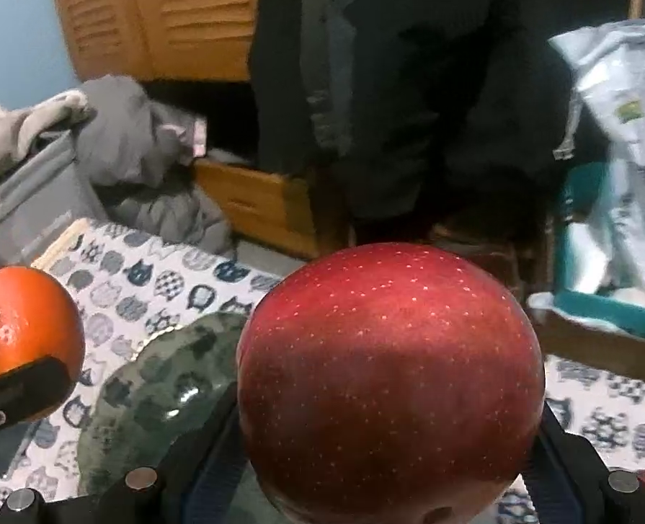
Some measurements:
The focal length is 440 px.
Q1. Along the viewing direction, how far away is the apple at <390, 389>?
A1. The depth is 76 mm.

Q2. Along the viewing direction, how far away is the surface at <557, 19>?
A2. The depth is 411 mm.

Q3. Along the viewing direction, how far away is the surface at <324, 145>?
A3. The depth is 644 mm.

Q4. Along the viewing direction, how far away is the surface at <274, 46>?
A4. The depth is 583 mm.

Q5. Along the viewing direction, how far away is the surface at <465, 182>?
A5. The depth is 626 mm.

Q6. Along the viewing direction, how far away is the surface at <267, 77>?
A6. The depth is 622 mm.

